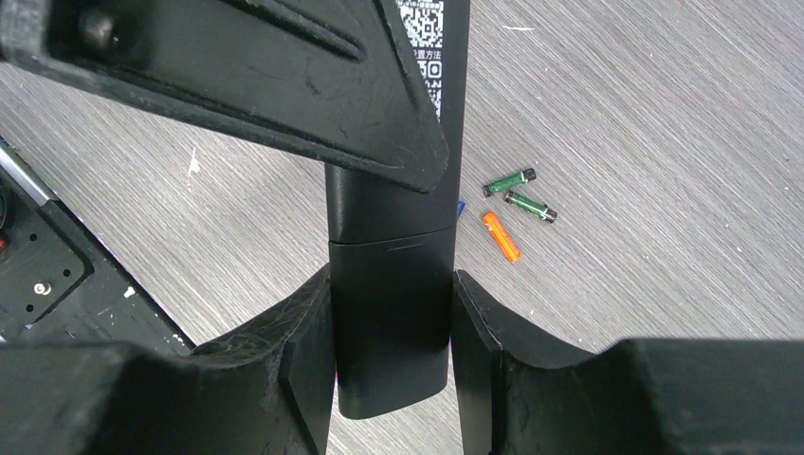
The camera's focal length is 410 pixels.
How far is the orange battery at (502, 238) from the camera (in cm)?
33.4
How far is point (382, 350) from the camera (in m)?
0.12
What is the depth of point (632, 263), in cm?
33.2
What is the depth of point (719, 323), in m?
0.33
